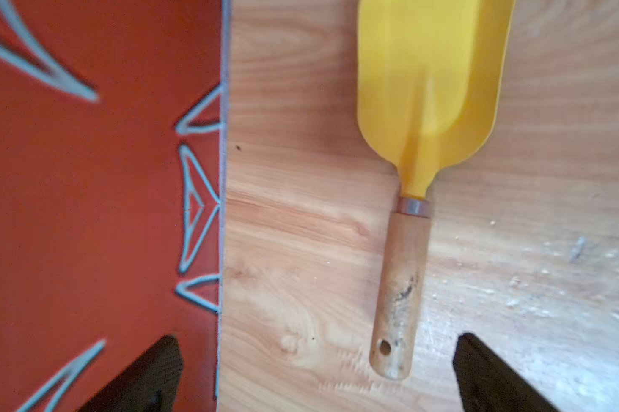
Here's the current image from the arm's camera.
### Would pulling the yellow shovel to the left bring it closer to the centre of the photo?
Yes

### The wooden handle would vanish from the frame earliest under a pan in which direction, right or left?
Left

